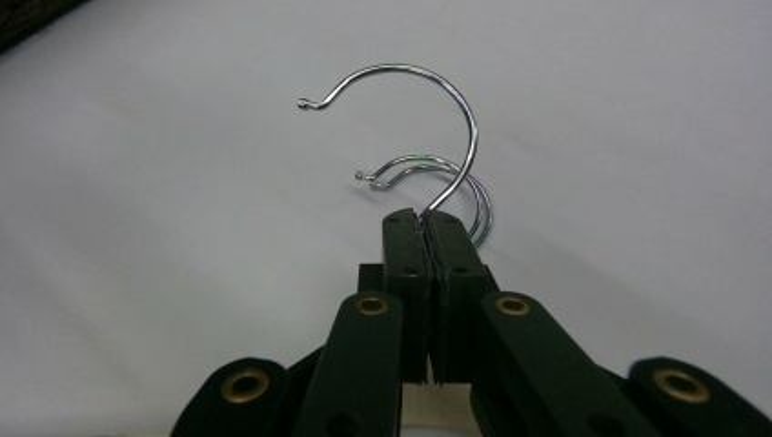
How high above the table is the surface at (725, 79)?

About 0.0 inches

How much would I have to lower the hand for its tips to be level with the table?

About 1.7 inches

